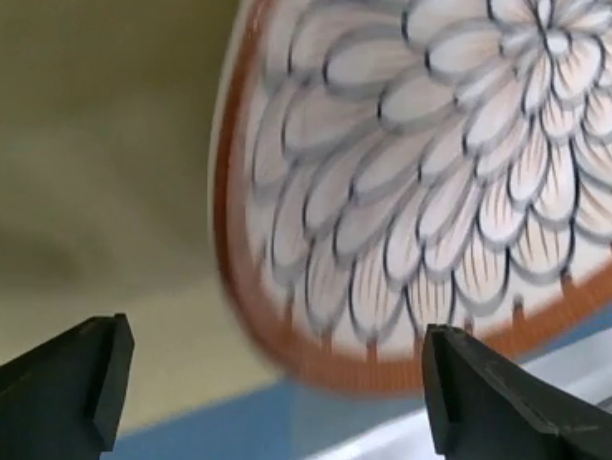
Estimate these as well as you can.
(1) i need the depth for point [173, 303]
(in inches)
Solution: 6.8 in
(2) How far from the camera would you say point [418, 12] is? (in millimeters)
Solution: 143 mm
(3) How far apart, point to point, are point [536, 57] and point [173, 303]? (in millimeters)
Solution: 115 mm
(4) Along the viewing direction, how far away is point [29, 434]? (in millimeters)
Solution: 102 mm
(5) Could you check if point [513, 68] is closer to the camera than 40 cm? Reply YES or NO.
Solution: YES
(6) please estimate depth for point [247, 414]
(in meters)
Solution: 0.232 m
